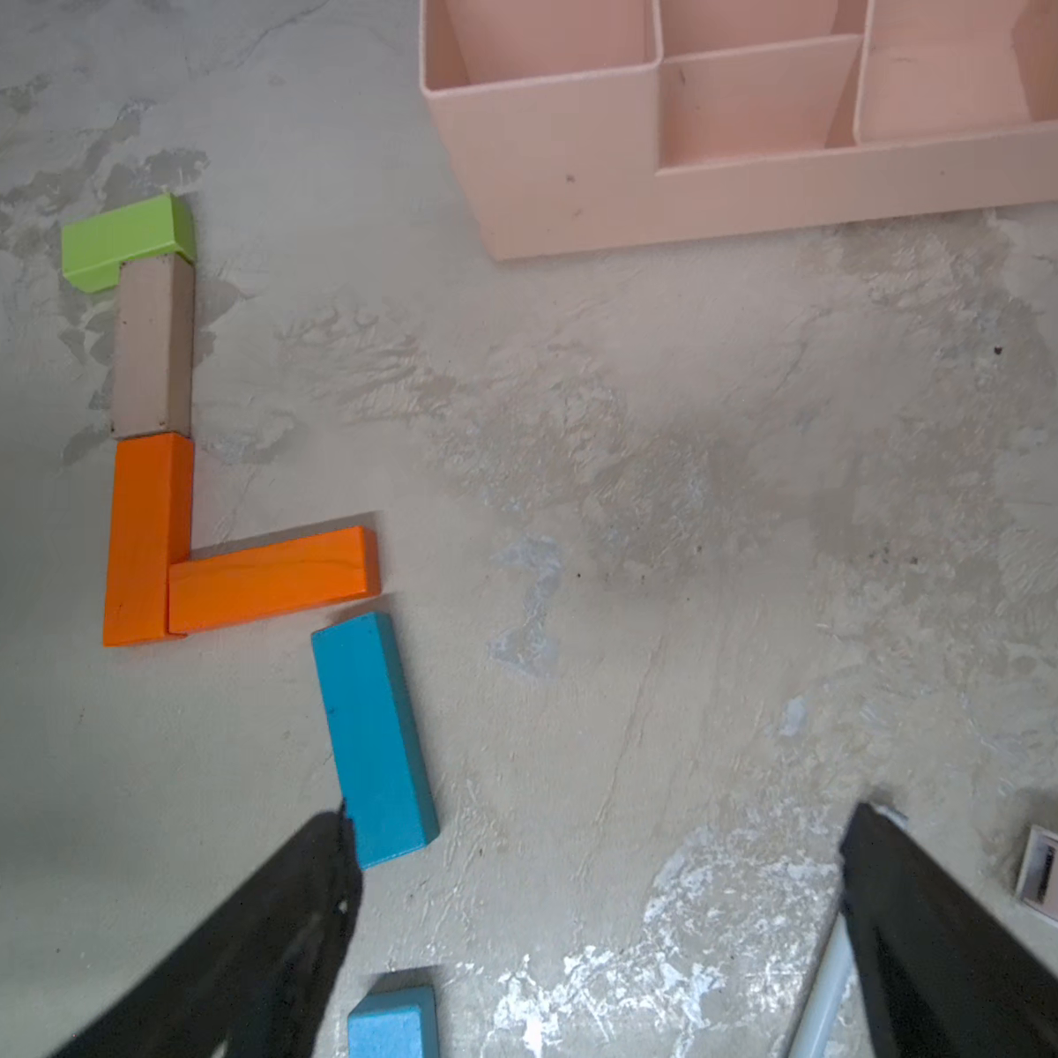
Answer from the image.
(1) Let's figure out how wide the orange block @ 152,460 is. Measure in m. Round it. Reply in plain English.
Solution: Somewhere near 0.03 meters.
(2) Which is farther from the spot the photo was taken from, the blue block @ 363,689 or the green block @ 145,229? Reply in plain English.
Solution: It's the green block.
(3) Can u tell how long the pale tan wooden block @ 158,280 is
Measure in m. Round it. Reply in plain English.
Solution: That's around 0.09 meters.
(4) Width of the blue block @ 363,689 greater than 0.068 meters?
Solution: no
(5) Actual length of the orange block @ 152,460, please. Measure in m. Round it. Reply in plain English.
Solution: Best guess, 0.09 meters.
